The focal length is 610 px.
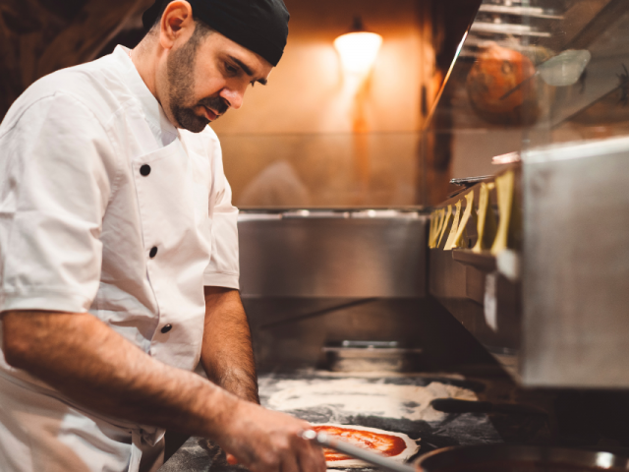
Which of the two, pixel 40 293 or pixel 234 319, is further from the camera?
pixel 234 319

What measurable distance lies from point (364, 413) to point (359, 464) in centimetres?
44

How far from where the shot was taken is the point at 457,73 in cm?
140

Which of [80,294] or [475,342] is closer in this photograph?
[80,294]

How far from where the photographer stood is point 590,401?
1593mm

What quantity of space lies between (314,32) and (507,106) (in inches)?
46.9

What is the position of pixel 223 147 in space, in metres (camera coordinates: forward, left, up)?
(2.74, 0.42, 0.41)

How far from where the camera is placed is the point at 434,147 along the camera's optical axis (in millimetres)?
2635

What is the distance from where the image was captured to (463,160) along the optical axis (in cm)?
256

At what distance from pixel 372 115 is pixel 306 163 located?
14.3 inches

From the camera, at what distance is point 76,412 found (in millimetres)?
1073

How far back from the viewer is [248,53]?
108 centimetres

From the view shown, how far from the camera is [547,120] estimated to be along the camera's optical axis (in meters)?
0.69

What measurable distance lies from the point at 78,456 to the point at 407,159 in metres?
2.00

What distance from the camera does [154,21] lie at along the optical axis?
44.7 inches

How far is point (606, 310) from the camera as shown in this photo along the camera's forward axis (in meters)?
0.64

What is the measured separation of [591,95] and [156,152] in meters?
0.78

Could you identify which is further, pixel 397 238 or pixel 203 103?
pixel 397 238

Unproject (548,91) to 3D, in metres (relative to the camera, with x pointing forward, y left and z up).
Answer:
(0.75, -0.28, 0.17)

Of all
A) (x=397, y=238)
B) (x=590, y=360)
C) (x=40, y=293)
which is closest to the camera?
(x=590, y=360)

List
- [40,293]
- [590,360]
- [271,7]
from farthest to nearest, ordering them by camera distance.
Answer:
1. [271,7]
2. [40,293]
3. [590,360]

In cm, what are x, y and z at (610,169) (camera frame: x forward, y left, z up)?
(63, -29, 7)

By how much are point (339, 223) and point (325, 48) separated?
101 cm
